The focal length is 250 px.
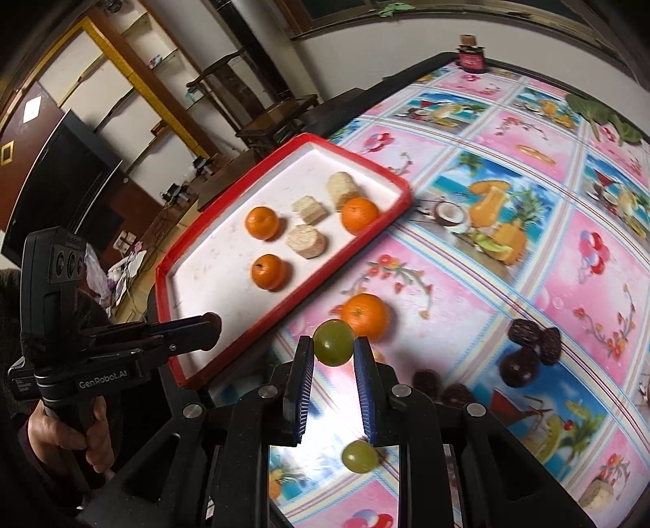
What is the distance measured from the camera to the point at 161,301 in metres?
0.271

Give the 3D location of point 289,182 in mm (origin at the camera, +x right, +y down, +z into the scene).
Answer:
(-55, -129, 311)

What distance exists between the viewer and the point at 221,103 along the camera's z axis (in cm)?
130.2

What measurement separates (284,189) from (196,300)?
182 millimetres

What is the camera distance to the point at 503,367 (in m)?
0.129

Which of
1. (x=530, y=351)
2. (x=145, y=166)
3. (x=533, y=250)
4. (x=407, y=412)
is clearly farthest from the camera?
(x=145, y=166)

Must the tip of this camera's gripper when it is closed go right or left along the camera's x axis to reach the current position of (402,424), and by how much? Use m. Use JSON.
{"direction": "right", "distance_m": 0.021}

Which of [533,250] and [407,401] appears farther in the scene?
[533,250]

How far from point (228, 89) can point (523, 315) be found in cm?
174.4

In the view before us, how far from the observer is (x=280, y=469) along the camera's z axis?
0.160 metres

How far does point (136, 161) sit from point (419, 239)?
6.843ft

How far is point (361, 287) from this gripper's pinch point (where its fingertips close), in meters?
0.091

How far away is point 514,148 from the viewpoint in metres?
0.209

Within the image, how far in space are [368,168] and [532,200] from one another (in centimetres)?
17.8

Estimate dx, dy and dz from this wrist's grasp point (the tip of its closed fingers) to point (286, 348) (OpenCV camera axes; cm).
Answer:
(-4.1, 2.4, 8.3)

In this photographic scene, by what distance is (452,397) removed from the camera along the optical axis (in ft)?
0.443

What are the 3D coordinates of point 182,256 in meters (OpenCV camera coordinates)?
(-0.221, -0.033, 0.323)

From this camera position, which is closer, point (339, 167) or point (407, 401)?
point (407, 401)

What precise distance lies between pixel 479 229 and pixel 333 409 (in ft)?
0.638

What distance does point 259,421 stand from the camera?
64 millimetres

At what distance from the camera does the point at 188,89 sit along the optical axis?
117.3 centimetres

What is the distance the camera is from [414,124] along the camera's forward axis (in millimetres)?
290

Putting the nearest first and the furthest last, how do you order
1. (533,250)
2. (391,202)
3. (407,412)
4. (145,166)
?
1. (407,412)
2. (533,250)
3. (391,202)
4. (145,166)

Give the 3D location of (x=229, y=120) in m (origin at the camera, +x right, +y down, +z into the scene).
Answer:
(-0.645, -1.006, 1.255)

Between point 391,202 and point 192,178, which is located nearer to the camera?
point 391,202

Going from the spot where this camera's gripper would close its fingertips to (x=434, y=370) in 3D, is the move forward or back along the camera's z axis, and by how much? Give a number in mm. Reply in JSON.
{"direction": "forward", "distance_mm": 30}

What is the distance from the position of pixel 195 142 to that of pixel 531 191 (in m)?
2.041
